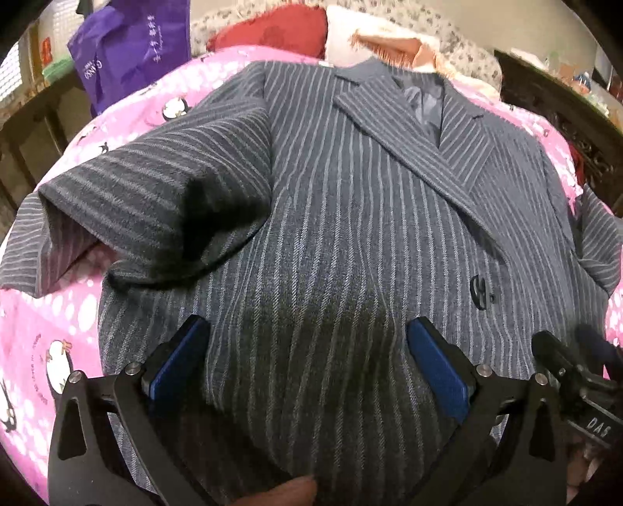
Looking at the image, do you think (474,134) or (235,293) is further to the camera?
(474,134)

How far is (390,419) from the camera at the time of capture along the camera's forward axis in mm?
76

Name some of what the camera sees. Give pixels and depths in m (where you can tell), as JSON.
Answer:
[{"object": "pink penguin-print bedspread", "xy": [51, 331]}, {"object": "dark button", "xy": [481, 292], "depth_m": 0.108}, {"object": "grey pinstriped jacket", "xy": [331, 217], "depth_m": 0.125}, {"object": "purple bag", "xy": [129, 46]}]

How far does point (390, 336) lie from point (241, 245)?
0.270 ft

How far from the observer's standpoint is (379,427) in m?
0.074

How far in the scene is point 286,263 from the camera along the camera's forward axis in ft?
0.358

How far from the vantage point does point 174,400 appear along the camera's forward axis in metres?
0.066

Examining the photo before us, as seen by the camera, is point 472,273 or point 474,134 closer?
point 472,273

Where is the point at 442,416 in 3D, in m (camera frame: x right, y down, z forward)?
(0.057, 0.069, 0.073)

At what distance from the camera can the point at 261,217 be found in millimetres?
121

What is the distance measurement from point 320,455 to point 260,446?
0.023 metres

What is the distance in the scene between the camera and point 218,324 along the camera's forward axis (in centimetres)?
10.1

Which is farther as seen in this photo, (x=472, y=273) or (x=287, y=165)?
(x=287, y=165)

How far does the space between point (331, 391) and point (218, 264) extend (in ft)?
0.251

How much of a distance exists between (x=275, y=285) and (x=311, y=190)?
0.061 metres

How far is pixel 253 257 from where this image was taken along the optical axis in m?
0.112

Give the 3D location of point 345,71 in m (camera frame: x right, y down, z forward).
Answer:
(0.040, -0.200, 0.202)

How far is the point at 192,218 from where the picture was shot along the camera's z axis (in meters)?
0.096
